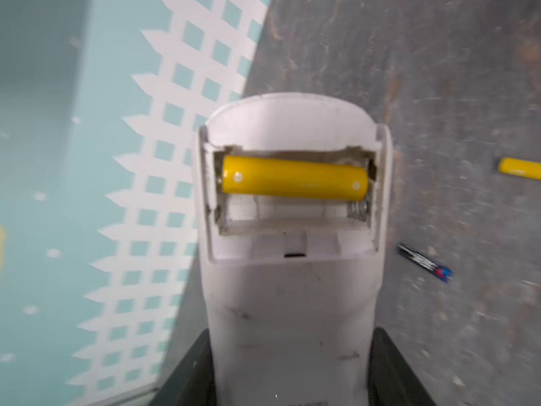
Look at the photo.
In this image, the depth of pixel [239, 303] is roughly 7.7 cm.
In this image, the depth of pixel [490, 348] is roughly 16.6 cm.
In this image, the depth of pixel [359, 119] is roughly 6.8 cm.
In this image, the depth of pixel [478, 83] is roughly 18.7 cm.
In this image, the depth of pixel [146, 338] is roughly 58.4 cm.
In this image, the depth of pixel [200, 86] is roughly 45.1 cm.
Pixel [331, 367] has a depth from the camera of 8.4 cm.
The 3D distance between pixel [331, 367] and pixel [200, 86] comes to 46.2 cm.
